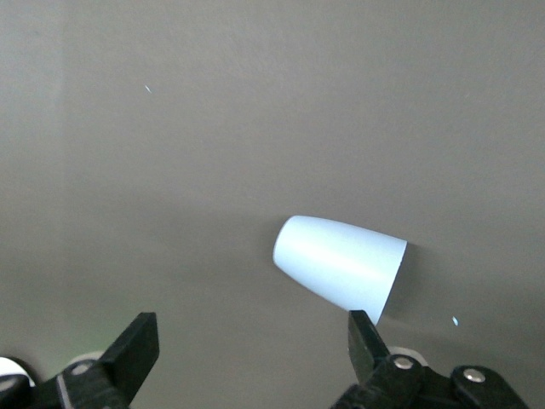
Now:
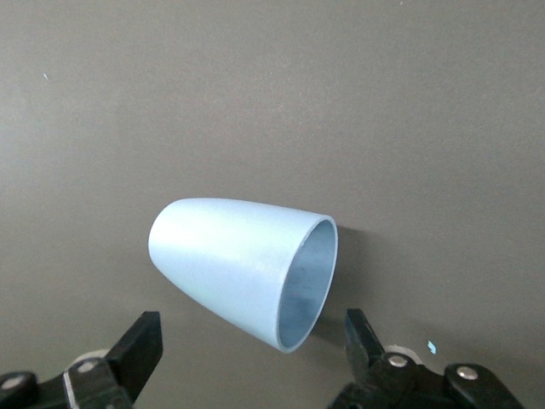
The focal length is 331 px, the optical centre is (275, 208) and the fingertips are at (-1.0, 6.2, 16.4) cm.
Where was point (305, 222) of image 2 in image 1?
[397, 248]
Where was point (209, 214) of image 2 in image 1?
[328, 236]
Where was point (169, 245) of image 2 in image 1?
[295, 258]
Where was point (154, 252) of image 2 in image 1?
[281, 260]
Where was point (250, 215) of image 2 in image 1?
[359, 240]
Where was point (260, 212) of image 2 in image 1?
[365, 237]
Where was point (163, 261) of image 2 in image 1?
[289, 267]
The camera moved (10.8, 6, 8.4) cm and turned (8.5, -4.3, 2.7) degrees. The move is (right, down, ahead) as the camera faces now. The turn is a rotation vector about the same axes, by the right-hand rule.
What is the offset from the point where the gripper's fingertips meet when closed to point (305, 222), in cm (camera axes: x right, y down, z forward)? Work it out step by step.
In image 1: (397, 248)
Lens distortion: small
With the camera's turn undone = (397, 248) rotated by (-8.5, 4.3, -2.7) degrees = (433, 294)
Shift in x = 433 - 305 = 128 px
Pixels from centre = 433 - 275 = 158 px
Depth = (focal length × move right - pixels from centre × move ahead) / shift = (331 × 10.8 - 158 × 8.4) / 128 = (3574.8 - 1327.2) / 128 = 2247.6 / 128 = 17.6 cm
Right of the camera = (x - centre x) × depth / focal length = (305 - 275) × 17.6 / 331 = 1.6 cm
Down from the camera = (y - centre y) × depth / focal length = (222 - 208) × 17.6 / 331 = 0.7 cm
From the fingertips = (right, down, depth) - fingertips = (1.6, 0.7, 17.6) - (-1.0, 6.2, 16.4) = (2.6, -5.5, 1.2) cm
If I closed now, would that point be between the fingertips? no
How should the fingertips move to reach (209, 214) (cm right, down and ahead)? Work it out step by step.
In image 1: (328, 236)
Lens distortion: small
With the camera's turn undone = (328, 236) rotated by (-8.5, 4.3, -2.7) degrees = (358, 284)
Shift in x = 358 - 209 = 149 px
Pixels from centre = 358 - 275 = 83 px
Depth = (focal length × move right - pixels from centre × move ahead) / shift = (331 × 10.8 - 83 × 8.4) / 149 = (3574.8 - 697.2) / 149 = 2877.6 / 149 = 19.3 cm
Right of the camera = (x - centre x) × depth / focal length = (209 - 275) × 19.3 / 331 = -3.8 cm
Down from the camera = (y - centre y) × depth / focal length = (214 - 208) × 19.3 / 331 = 0.3 cm
From the fingertips = (right, down, depth) - fingertips = (-3.8, 0.3, 19.3) - (-1.0, 6.2, 16.4) = (-2.8, -5.9, 2.9) cm
If I closed now, would that point be between the fingertips? no
